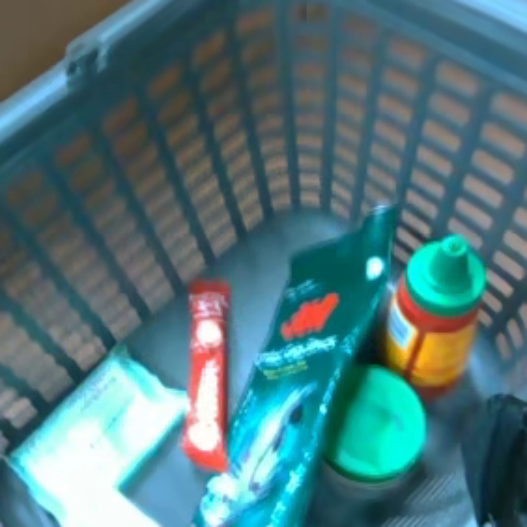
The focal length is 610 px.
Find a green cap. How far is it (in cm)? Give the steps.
Position in the image: (445, 270)
Edge pixels: (424, 246), (468, 311)
Span in pixels = √((468 - 424)² + (311 - 246)²) = 78 px
Real span ≈ 4.1 cm
Distance = focal length × real span / span in pixels = 610 × 4.1 / 78 = 32.1 cm
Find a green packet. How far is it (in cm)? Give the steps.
Position in the image: (101, 434)
Edge pixels: (38, 499), (154, 378)
Span in pixels = √((154 - 38)² + (499 - 378)²) = 168 px
Real span ≈ 11.9 cm
Distance = focal length × real span / span in pixels = 610 × 11.9 / 168 = 43.2 cm
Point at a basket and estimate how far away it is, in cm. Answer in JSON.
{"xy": [326, 79], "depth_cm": 41.5}
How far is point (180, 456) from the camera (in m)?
0.453
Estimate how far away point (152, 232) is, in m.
0.448
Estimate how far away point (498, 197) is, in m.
0.361
